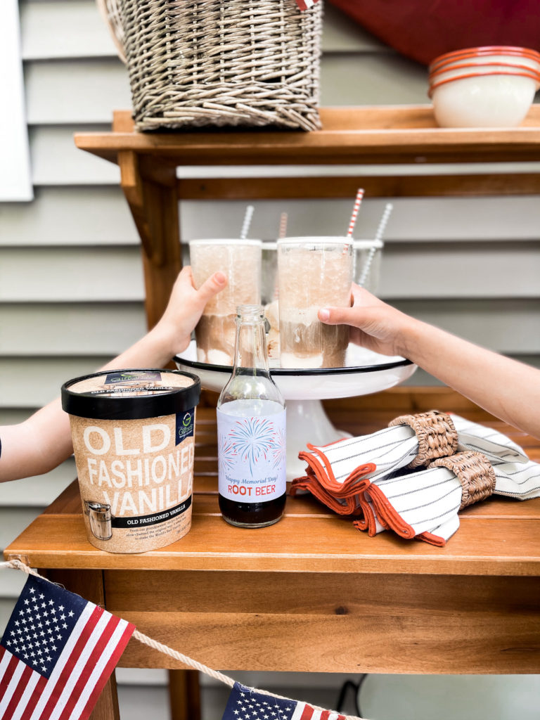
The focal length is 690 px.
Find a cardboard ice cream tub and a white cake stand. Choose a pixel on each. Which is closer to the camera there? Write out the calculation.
Cardboard ice cream tub: pixel (135, 454), depth ≈ 65.9 cm
White cake stand: pixel (312, 394), depth ≈ 79.0 cm
Compare the depths: 65.9 < 79.0
Answer: cardboard ice cream tub
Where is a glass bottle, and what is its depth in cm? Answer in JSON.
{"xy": [252, 430], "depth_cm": 70.0}
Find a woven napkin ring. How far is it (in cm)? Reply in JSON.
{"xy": [430, 435], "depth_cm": 79.3}
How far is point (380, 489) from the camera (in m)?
0.718
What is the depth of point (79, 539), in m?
0.712
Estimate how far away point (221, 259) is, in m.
0.807
